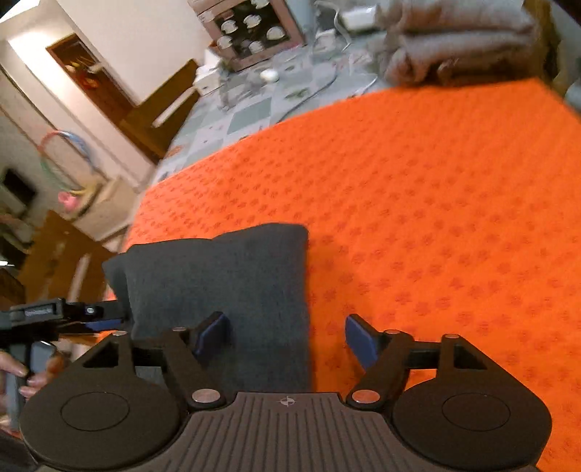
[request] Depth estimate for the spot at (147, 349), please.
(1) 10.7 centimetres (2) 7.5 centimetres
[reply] (2) 7.5 centimetres
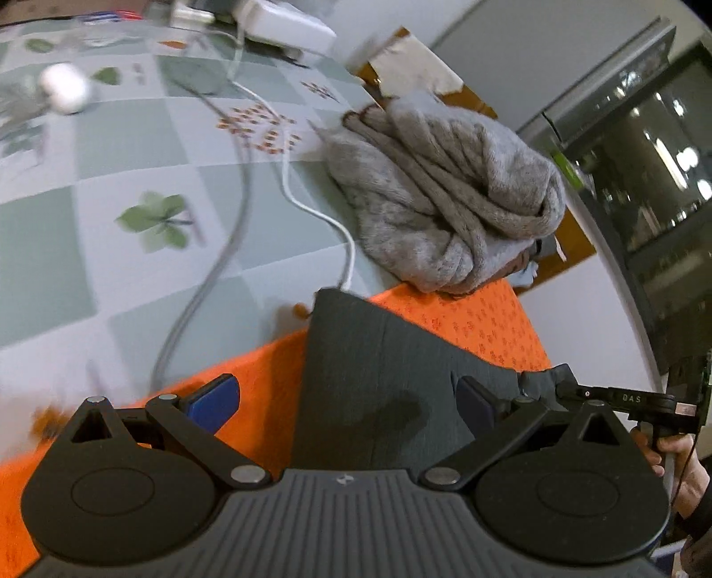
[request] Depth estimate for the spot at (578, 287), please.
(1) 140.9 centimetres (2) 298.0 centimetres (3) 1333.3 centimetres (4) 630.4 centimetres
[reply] (1) 140.9 centimetres
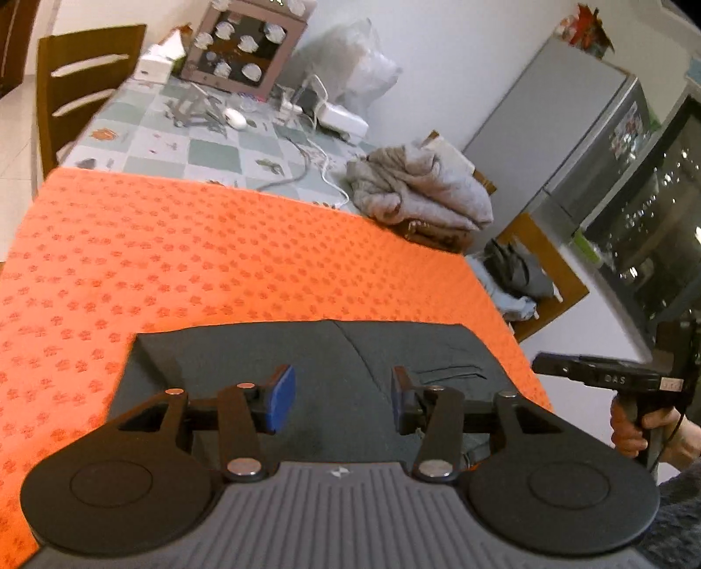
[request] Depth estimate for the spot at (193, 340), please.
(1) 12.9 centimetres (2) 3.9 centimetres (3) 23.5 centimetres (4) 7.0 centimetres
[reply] (3) 23.5 centimetres
